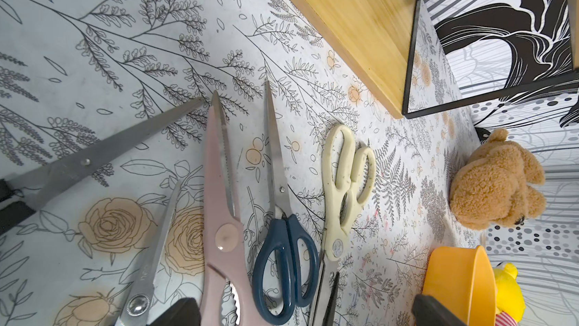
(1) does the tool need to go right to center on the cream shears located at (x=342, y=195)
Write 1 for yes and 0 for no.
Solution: 1
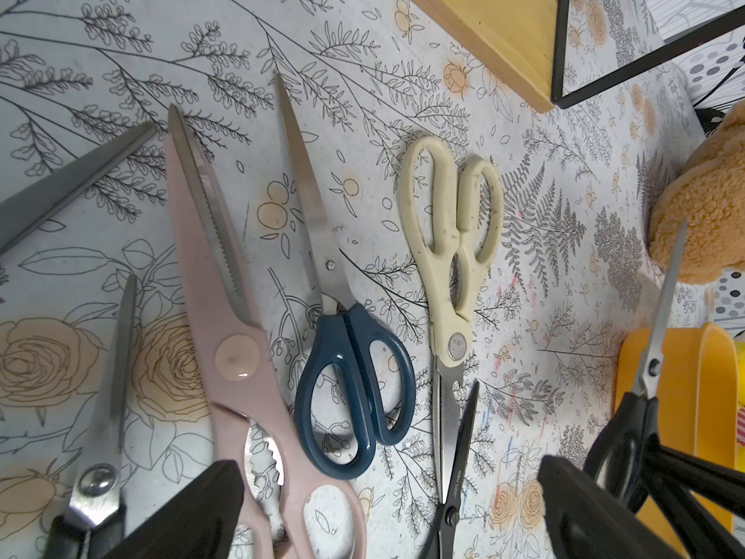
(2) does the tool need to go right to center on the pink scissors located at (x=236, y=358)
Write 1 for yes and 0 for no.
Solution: 0
